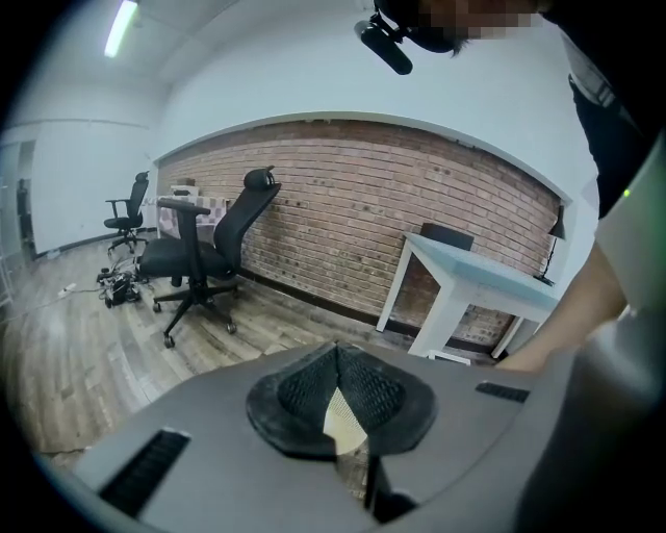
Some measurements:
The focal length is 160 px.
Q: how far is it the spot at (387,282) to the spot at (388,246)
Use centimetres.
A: Straight line: 26.0 cm.
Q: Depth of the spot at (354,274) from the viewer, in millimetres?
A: Around 1141 mm.
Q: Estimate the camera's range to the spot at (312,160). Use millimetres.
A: It's 1017 mm away.
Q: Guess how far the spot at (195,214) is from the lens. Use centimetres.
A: Close to 52.6 cm.
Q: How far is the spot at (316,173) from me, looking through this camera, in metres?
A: That's 1.033 m.
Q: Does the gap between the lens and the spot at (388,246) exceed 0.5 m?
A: Yes
